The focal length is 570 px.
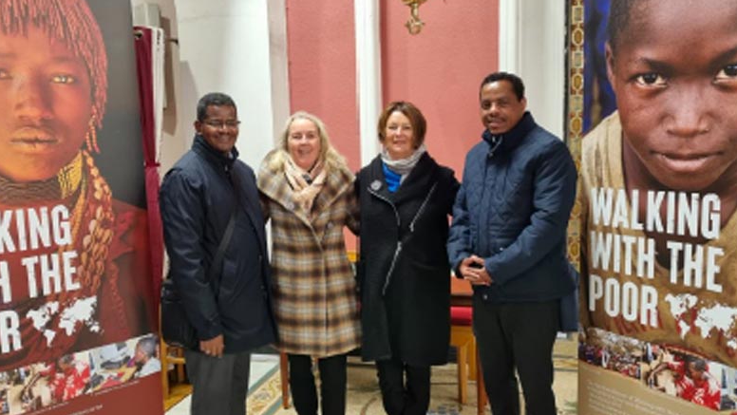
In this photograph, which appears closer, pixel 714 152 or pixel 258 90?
pixel 714 152

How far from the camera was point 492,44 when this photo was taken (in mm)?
3760

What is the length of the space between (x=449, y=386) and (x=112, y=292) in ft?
7.01

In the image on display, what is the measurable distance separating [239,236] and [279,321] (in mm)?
421

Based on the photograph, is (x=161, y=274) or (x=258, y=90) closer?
(x=161, y=274)

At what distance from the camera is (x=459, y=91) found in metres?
3.85

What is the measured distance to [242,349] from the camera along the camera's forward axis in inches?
84.4

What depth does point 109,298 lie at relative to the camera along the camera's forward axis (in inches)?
79.8

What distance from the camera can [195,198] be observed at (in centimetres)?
202

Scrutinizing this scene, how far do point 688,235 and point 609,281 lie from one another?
13.5 inches

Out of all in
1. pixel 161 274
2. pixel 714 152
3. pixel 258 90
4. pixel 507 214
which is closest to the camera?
pixel 714 152

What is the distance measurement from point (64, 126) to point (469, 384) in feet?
8.66

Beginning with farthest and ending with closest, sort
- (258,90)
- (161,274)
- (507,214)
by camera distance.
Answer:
(258,90)
(161,274)
(507,214)

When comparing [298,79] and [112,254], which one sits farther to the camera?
[298,79]

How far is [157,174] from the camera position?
2868mm

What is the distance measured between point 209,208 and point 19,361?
78cm

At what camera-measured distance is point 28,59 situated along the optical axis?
5.82 ft

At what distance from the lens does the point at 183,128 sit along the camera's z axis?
3.85 m

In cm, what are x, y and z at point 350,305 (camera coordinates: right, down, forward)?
(-7, 40, 236)

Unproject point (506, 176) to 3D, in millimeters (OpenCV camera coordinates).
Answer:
(521, -119, 2162)

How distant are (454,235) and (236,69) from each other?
82.5 inches

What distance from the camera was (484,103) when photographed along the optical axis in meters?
2.20

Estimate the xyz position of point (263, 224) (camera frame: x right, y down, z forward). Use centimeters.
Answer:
(-41, 7, 224)
